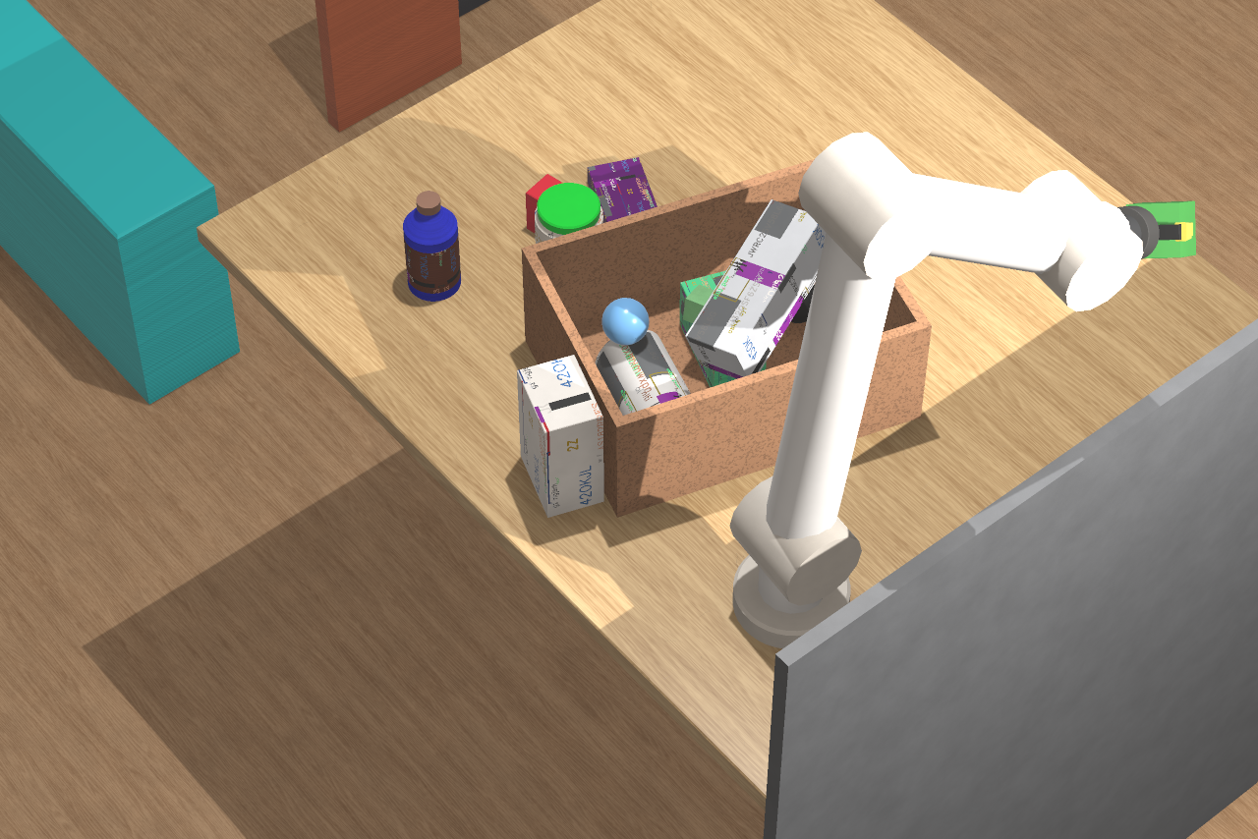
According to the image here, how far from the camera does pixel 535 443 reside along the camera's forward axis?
3.488m

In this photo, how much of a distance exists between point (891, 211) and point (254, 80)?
257.7cm

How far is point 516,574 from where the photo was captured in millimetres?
4612

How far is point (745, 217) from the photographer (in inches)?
145.16

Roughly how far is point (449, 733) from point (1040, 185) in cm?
163.3

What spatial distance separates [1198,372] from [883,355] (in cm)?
39.6

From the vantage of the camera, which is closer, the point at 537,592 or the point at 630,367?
the point at 630,367

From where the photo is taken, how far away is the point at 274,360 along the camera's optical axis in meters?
4.886

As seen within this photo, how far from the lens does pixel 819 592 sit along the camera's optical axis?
3360 mm

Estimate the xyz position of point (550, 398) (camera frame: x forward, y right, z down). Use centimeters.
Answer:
(344.7, -9.0, -2.4)

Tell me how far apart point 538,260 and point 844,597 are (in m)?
0.551

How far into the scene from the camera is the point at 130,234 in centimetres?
453.0

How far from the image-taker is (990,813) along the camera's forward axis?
145.96 inches

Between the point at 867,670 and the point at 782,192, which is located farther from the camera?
the point at 782,192

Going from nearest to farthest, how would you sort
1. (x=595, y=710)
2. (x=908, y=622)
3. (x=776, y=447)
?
(x=908, y=622) < (x=776, y=447) < (x=595, y=710)

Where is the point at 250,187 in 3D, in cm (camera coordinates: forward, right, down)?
(513.4, -65.1, -40.0)

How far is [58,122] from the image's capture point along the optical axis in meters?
4.669
